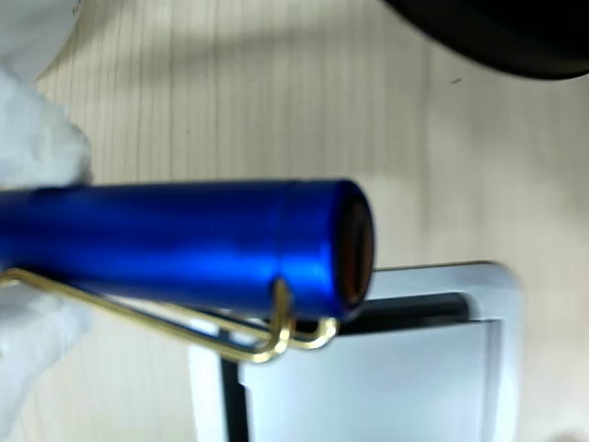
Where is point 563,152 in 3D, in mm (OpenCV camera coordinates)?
(93, -31, 188)

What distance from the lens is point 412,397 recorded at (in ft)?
0.587

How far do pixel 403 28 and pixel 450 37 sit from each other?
0.017m

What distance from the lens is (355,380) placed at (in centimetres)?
17.6

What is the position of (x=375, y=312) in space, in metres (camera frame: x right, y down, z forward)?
(0.018, 0.026, 0.178)

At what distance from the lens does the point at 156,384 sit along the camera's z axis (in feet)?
0.544

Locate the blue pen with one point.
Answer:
[184, 240]

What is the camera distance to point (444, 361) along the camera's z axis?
0.181 metres

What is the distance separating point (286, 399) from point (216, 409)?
24 mm

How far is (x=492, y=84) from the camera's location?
0.599 feet

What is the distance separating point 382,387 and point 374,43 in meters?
0.116

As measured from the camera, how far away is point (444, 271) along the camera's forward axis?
0.178m

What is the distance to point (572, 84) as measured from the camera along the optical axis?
0.187m

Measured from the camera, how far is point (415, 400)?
0.587ft

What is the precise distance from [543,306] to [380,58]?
10.5 cm

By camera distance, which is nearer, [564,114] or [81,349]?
[81,349]
